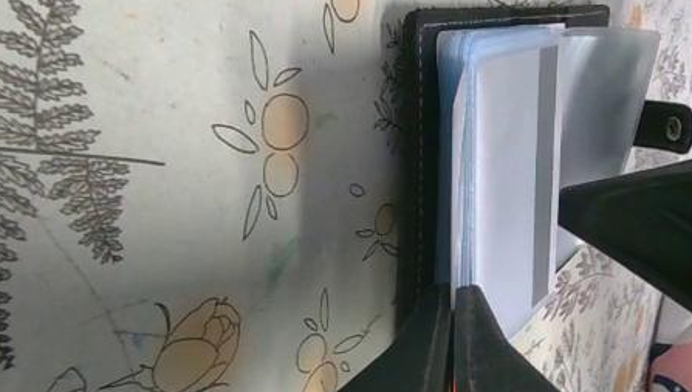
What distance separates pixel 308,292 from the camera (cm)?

14.3 centimeters

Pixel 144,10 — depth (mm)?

104 millimeters

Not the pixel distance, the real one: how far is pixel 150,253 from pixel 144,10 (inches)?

1.4 inches

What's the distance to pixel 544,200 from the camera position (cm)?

19.8 centimeters

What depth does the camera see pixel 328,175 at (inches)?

5.6 inches

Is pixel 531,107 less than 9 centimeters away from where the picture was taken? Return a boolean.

false

